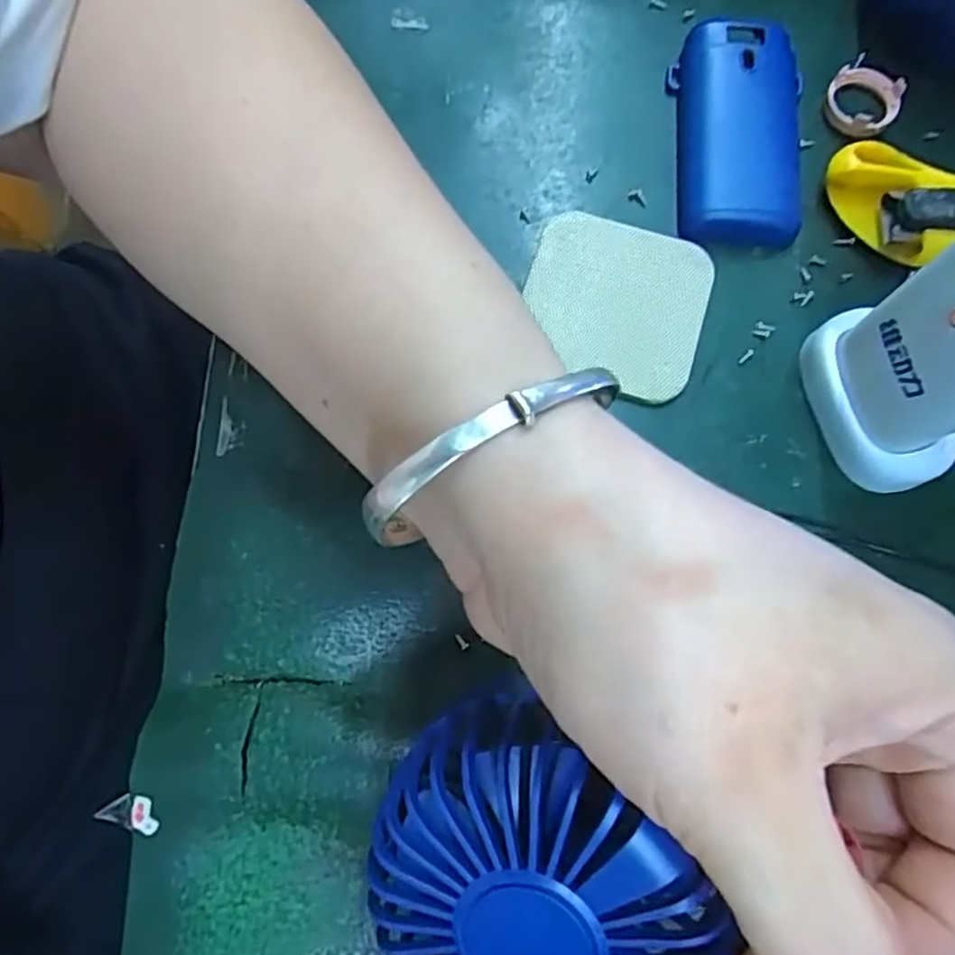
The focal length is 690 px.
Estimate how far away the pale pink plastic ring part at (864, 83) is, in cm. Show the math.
Opposite edges: (826, 91), (898, 115)
Actual size ≈ 3.0 cm
Size in the image = √((898 − 826)² + (115 − 91)²) = 76 px
Distance from the camera = focal length × actual size ÷ size in the image = 690 × 3.0 ÷ 76 = 27.2 cm
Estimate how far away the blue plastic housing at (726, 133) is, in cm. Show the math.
Opposite edges: (729, 18), (735, 247)
Actual size ≈ 8.7 cm
Size in the image = √((735 − 729)² + (247 − 18)²) = 229 px
Distance from the camera = focal length × actual size ÷ size in the image = 690 × 8.7 ÷ 229 = 26.2 cm
